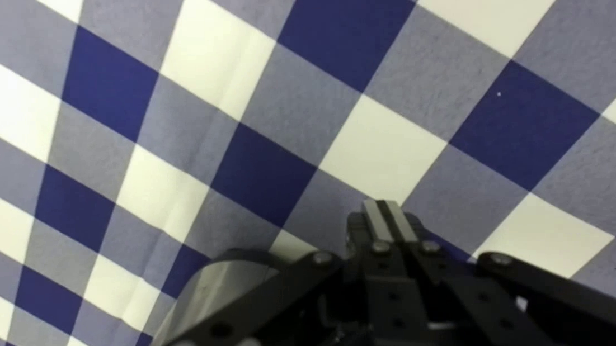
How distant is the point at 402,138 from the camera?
0.190 metres

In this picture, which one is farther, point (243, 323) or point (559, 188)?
point (559, 188)

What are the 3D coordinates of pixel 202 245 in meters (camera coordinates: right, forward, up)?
(-0.061, 0.233, -0.041)

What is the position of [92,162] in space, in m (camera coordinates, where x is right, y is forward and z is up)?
(-0.118, 0.225, 0.005)

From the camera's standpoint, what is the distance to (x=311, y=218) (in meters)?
0.214

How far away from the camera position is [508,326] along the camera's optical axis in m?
0.088

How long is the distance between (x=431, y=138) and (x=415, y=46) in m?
0.041

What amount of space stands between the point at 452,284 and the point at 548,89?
0.367 ft

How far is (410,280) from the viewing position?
104mm

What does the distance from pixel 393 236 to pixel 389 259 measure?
18mm

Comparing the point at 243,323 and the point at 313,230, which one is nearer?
the point at 243,323

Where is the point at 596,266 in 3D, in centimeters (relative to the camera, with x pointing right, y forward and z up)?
(13.9, 19.7, -4.5)

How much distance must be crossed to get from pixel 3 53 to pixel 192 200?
0.119m

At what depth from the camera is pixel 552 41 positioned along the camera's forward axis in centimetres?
16.5

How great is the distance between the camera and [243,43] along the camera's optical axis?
18.7 cm

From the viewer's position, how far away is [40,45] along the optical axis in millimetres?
204

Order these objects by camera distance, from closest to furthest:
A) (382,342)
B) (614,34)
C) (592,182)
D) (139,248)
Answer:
(382,342)
(614,34)
(592,182)
(139,248)

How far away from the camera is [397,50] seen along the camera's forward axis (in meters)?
0.176

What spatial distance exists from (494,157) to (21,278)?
29.7cm

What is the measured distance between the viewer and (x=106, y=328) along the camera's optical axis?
273 mm

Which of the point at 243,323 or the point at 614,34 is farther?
the point at 614,34

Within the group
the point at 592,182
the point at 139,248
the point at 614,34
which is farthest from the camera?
the point at 139,248

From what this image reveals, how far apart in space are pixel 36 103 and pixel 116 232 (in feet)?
0.268
